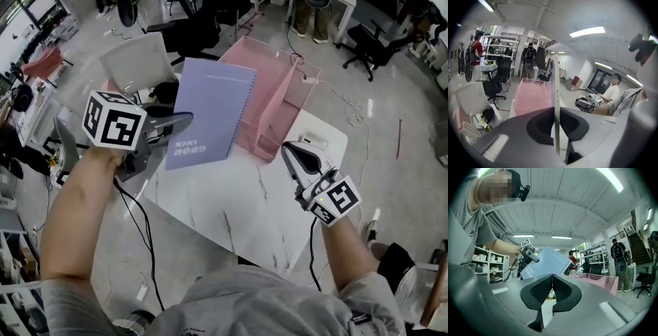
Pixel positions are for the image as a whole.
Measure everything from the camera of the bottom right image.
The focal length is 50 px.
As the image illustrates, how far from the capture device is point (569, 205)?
3.653 ft

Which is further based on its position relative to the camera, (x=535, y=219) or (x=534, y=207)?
(x=535, y=219)

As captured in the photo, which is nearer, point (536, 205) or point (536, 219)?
point (536, 205)

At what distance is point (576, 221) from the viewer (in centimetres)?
194.6

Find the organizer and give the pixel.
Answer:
[600, 281]

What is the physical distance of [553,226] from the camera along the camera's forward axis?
231.8cm

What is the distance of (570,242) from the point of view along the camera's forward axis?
434.5cm

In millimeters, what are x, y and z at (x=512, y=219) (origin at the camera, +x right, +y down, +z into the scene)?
(-1815, -1323, 1615)

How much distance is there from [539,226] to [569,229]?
1.643 meters

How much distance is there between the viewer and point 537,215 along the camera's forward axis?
5.462 ft

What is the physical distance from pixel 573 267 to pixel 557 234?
2098mm

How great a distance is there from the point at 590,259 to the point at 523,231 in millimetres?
4216

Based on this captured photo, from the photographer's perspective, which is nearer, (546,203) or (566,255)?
(546,203)

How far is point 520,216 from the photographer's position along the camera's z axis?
1611mm

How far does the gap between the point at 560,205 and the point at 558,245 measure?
3673mm

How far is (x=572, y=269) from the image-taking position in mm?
2069

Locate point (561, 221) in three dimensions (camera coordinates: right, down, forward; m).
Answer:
(0.346, -1.251, 2.007)

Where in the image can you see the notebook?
[547,263]

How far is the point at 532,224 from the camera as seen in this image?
2.107 metres
